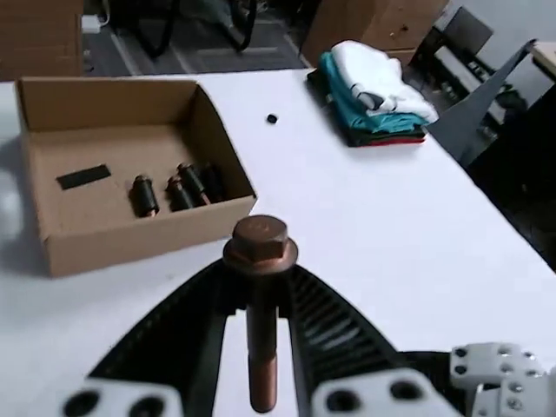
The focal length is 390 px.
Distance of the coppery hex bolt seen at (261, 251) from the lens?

It's roughly 11.8 centimeters from the lens.

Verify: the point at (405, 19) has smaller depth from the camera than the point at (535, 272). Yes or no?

No

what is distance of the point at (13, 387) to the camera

28.7 centimeters or so.

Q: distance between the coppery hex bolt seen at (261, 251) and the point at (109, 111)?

Around 39.0 centimeters, point to point.

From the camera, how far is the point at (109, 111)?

I'd say 44.0 centimeters.

